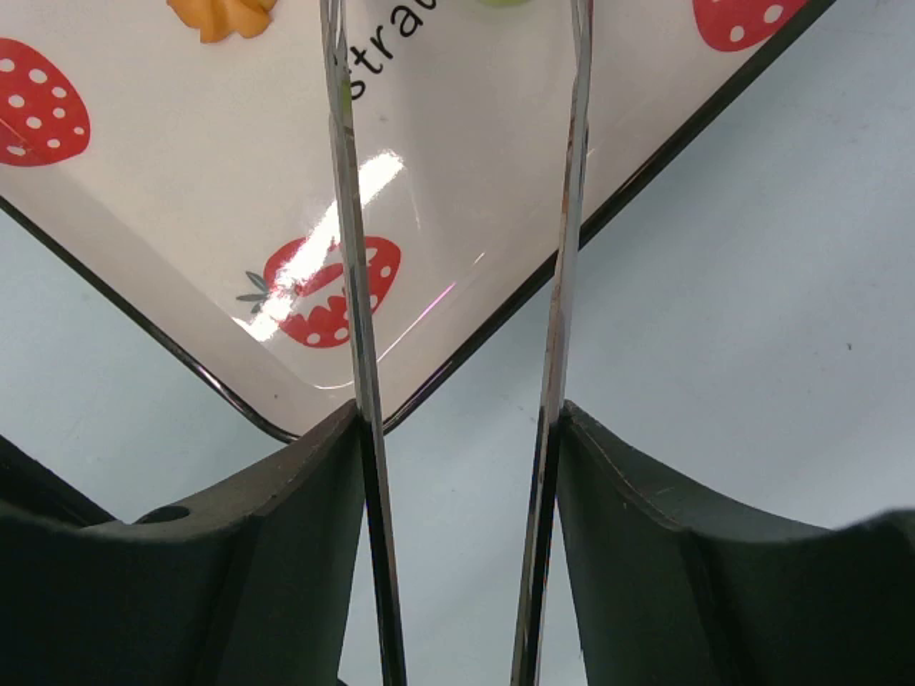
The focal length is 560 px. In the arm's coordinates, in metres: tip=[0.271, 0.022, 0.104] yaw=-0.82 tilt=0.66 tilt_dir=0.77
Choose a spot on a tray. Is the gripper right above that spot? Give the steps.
Tray: at (169, 170)
Going straight down, the gripper lands at: (464, 345)
Error right in the image ~ -0.117 m
Error up in the image ~ 0.070 m
Image right, in the arm's axes = (cos(yaw), sin(yaw)) = (cos(-0.82), sin(-0.82)) = (0.682, -0.731)
Image up, in the arm's axes = (-sin(yaw), cos(yaw)) = (0.731, 0.682)
Move = error right * image right + error up * image up = -0.117 * (0.682, -0.731) + 0.070 * (0.731, 0.682) = (-0.029, 0.133) m
Target = tip + move = (0.271, 0.022) + (-0.029, 0.133) = (0.242, 0.155) m
Length of the move = sqrt((-0.029)**2 + 0.133**2) = 0.136 m
Lined up (within 0.02 m)? 0.136 >= 0.02, so no
